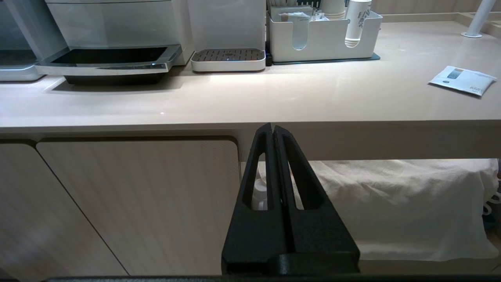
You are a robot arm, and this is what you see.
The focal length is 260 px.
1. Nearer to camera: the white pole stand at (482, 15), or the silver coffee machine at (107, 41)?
the silver coffee machine
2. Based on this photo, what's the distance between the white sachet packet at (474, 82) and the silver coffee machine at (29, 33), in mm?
1030mm
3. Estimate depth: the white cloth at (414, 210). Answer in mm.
763mm
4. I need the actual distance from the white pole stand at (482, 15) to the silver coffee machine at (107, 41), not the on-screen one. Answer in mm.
1094mm
